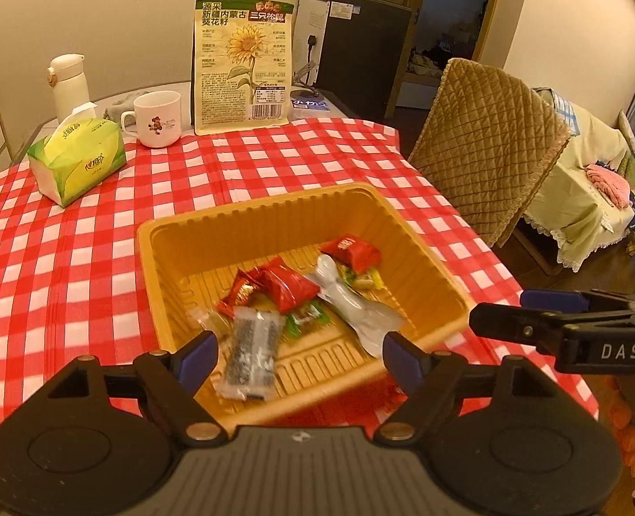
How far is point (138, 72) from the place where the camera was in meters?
0.938

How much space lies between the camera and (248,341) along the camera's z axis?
27.6 cm

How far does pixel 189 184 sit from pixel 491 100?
2.668ft

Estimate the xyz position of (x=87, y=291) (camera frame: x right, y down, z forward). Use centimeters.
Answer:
(-25.1, 3.7, 29.8)

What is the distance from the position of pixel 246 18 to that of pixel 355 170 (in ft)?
1.181

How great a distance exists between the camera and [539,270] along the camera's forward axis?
1.694m

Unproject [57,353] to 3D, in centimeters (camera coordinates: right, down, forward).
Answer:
(-25.5, 9.6, 24.1)

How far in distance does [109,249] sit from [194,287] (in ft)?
0.426

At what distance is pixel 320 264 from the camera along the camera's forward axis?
0.345m

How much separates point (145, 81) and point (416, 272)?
1176 mm

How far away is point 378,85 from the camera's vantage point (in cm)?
102.6

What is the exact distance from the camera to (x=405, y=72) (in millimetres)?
2755

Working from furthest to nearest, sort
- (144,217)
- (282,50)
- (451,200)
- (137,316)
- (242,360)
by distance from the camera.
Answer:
(451,200) → (282,50) → (144,217) → (137,316) → (242,360)

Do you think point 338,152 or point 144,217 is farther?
point 338,152

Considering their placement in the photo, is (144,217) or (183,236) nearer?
(183,236)

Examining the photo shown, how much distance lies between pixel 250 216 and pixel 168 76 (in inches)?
40.63

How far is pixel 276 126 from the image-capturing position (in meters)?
0.617

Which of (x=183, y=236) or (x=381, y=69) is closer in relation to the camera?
(x=183, y=236)

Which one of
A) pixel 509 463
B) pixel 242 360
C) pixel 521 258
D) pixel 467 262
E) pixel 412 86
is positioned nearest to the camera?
pixel 509 463

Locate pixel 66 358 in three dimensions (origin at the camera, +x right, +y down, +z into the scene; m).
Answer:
(-0.241, 0.099, 0.241)

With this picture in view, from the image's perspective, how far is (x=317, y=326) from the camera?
0.325 metres

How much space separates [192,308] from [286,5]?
1.894 ft

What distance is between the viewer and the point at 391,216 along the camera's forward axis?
0.369m
